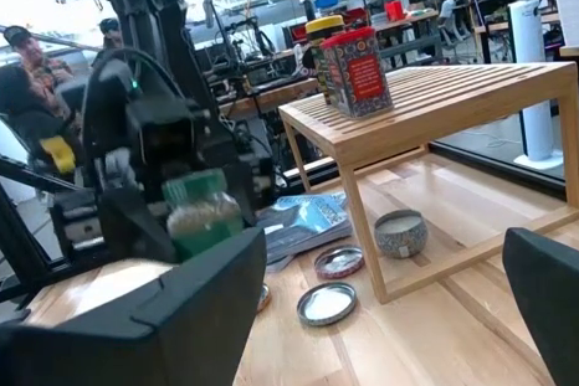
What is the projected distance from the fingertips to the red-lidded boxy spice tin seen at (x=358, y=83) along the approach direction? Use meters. 0.30 m along the approach axis.
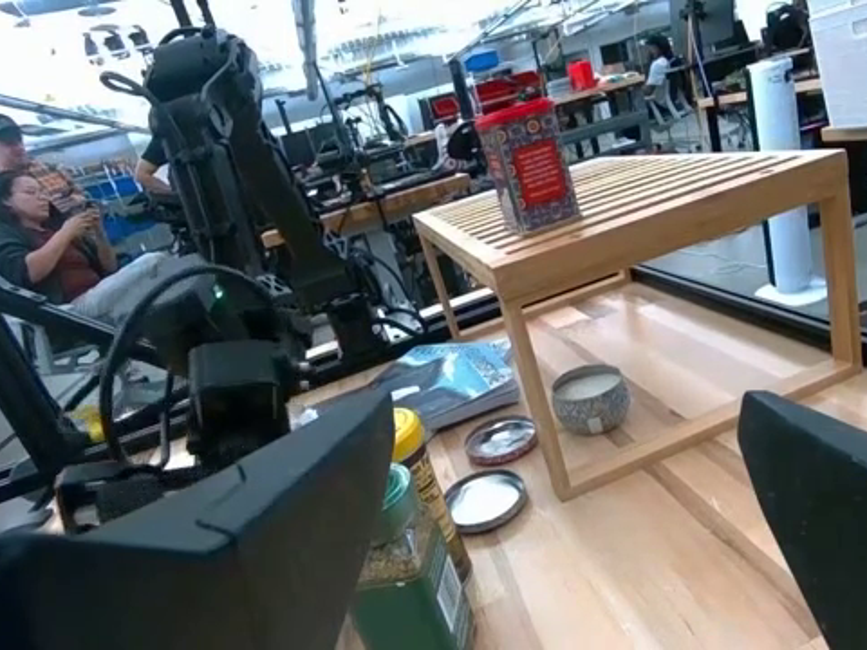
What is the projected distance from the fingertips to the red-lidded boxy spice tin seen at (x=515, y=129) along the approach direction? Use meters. 0.30 m along the approach axis.
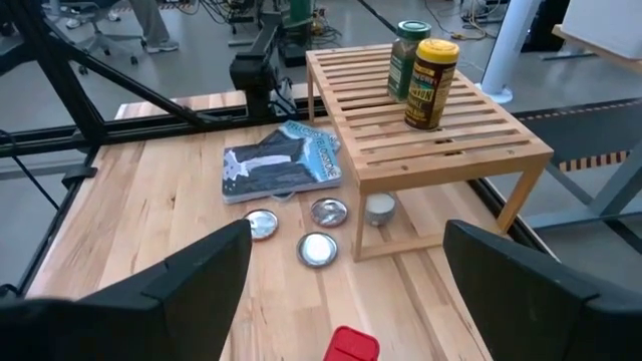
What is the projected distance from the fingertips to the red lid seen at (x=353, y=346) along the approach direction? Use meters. 0.14 m along the approach axis.
